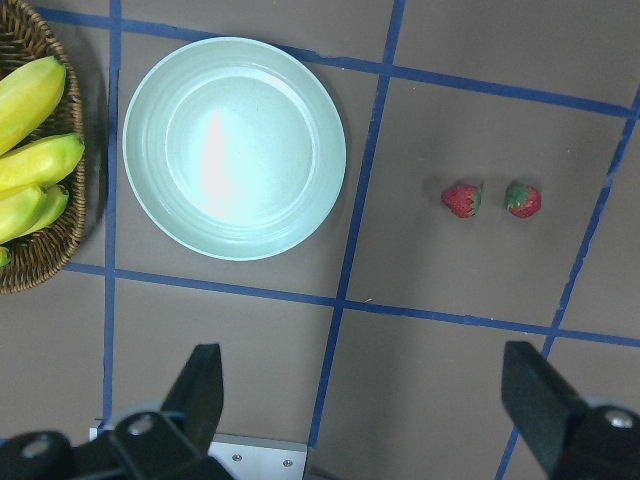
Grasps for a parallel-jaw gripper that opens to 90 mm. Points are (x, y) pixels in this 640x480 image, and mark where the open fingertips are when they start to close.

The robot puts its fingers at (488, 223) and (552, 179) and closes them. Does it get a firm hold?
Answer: Yes

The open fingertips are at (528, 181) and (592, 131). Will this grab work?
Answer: No

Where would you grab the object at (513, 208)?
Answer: [[502, 220], [535, 176]]

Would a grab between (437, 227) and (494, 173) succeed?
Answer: Yes

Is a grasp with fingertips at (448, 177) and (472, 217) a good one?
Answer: Yes

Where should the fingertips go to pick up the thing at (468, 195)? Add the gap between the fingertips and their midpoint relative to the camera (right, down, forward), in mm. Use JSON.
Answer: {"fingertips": [[430, 194], [487, 203]], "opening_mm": 58, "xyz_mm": [126, -38, 450]}

